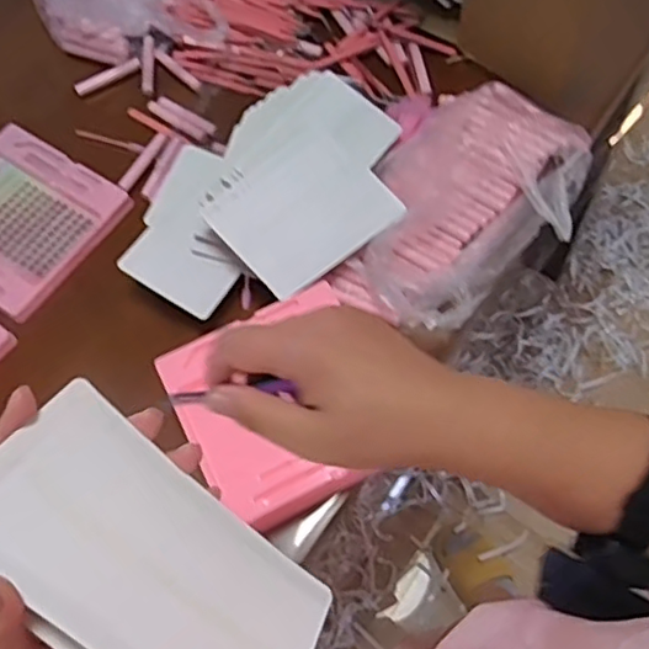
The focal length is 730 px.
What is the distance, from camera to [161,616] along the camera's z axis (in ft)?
1.132

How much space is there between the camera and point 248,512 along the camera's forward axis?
65.3 cm

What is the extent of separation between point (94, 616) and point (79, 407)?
0.106m

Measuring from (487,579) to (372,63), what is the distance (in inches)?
36.40

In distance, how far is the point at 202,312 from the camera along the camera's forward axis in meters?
0.773

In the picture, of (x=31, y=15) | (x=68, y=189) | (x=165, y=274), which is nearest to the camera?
(x=165, y=274)

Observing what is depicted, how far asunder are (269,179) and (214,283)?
0.145 m

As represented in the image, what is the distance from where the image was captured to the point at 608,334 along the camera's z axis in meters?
1.623

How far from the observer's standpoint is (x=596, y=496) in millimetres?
360

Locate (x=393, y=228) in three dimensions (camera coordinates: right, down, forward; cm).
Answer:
(7.4, -9.9, 77.4)

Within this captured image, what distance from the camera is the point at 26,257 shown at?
2.805 feet

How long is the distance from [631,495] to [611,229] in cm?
150.0

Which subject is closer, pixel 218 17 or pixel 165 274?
pixel 165 274

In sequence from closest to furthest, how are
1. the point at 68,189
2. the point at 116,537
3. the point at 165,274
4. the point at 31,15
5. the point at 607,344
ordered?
the point at 116,537
the point at 165,274
the point at 68,189
the point at 31,15
the point at 607,344

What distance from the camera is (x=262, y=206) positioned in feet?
2.783

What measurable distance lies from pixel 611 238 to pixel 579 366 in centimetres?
34.2

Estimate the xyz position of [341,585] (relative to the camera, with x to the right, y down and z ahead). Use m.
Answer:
(0.036, 0.521, 1.428)

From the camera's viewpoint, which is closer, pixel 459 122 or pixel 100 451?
pixel 100 451

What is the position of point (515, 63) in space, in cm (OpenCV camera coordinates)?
(22.9, -30.9, 88.5)

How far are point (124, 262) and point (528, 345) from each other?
3.497 feet

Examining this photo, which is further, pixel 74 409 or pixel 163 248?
pixel 163 248

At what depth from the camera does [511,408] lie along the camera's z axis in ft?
1.190

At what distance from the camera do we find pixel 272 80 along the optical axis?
0.959 m
